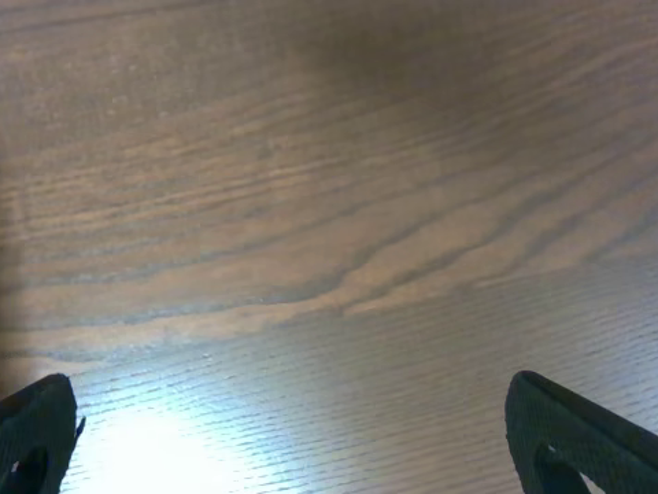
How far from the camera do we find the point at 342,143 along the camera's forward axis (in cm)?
25.9

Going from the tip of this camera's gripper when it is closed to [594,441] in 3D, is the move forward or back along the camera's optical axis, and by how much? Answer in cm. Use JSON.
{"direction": "back", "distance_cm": 2.5}

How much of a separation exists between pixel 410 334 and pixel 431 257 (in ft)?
0.151

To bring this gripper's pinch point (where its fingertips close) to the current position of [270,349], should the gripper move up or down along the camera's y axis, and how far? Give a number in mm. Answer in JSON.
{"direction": "down", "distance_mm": 24}

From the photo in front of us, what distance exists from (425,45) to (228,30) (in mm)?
115

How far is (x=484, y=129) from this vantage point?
26.9 centimetres

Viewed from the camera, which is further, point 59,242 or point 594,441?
point 59,242

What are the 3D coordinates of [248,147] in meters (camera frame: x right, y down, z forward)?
(-0.046, -0.057, 0.252)

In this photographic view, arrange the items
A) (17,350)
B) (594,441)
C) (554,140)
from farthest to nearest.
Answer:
(554,140) → (17,350) → (594,441)

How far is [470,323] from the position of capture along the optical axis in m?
0.268

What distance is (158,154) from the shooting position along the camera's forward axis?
0.246 m

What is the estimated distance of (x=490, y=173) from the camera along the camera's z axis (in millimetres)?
269

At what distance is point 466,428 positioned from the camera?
268 millimetres

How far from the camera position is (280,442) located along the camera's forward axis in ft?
0.838

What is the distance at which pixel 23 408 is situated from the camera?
7.6 centimetres

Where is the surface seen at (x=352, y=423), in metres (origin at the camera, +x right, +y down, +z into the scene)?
(0.013, 0.102, 0.260)

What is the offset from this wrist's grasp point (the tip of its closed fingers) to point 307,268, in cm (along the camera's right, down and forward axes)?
(-0.3, -2.2, 16.2)

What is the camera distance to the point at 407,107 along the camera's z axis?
10.36 inches

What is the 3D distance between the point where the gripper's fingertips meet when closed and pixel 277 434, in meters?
0.178

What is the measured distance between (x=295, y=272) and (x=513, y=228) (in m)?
0.130

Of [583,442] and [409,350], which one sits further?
[409,350]

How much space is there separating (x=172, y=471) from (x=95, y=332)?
0.091 meters

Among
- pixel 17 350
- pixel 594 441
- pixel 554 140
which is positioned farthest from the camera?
pixel 554 140

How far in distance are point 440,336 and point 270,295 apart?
4.00 inches

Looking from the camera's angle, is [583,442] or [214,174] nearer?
[583,442]

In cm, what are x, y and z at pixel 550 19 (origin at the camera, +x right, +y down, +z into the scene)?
(12.9, -13.3, 27.3)
